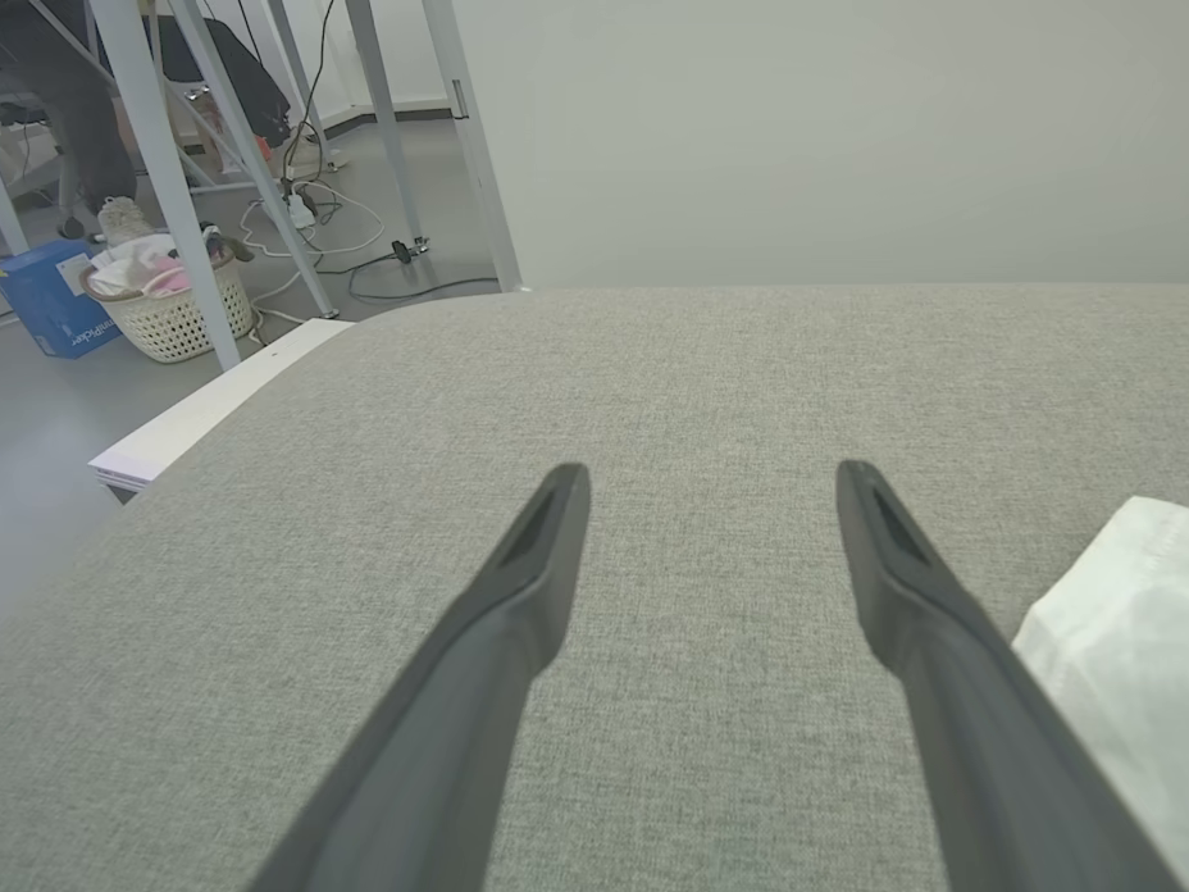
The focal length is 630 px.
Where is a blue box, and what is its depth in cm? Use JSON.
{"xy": [69, 324], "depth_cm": 120.8}
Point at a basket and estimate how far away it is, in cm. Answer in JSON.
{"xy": [160, 322], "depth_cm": 111.4}
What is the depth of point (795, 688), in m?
0.181
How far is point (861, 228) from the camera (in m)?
0.601
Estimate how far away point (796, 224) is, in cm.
61.1
